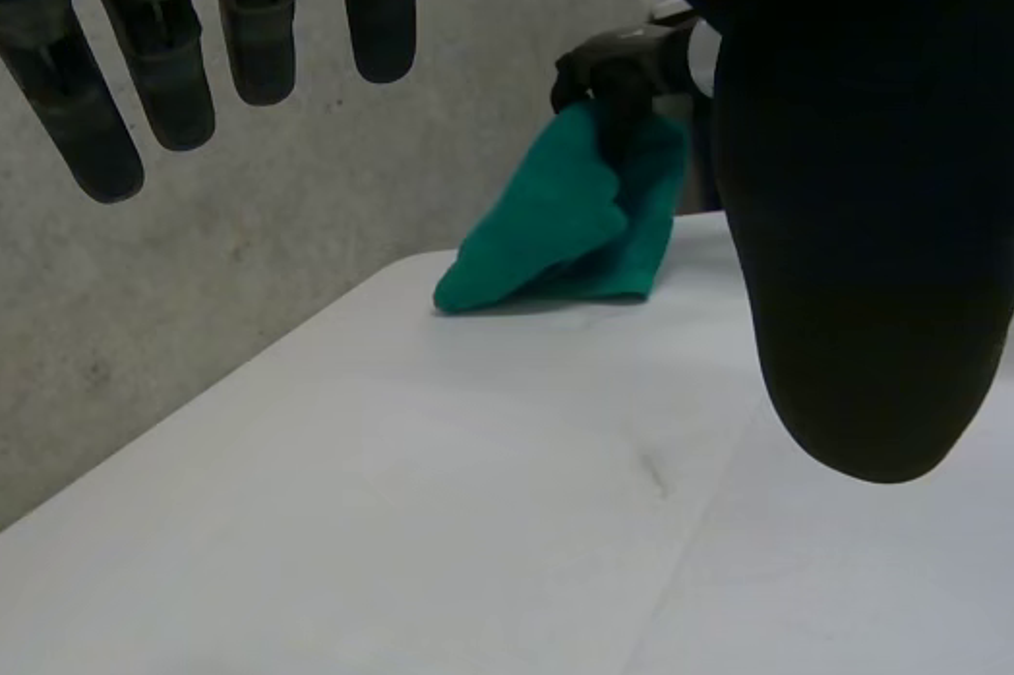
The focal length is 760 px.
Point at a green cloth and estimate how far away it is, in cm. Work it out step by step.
Pixel: (579, 231)
Opposite edges: (544, 296), (589, 102)
Size in the image = √((589 - 544)² + (296 - 102)²) = 199 px
Real size ≈ 16.8 cm
Distance from the camera = focal length × real size / size in the image = 760 × 16.8 / 199 = 64.2 cm
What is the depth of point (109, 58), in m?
0.701
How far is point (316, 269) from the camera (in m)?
0.900
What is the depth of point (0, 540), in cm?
61.6
